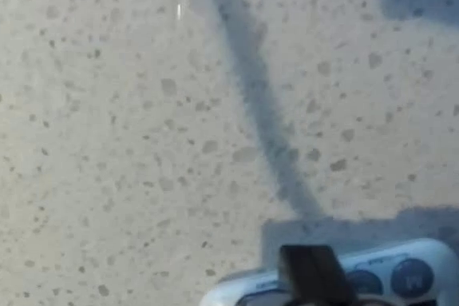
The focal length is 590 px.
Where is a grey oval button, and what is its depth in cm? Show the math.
Pixel: (413, 273)
Edges: (390, 278), (433, 278)
Size in the image = 433 - 390 = 43 px
Actual size: about 1.3 cm
Distance = focal length * actual size / size in the image = 590 * 1.3 / 43 = 17.8 cm
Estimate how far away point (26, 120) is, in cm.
16.6
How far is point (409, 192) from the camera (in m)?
0.18
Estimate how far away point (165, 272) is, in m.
0.19
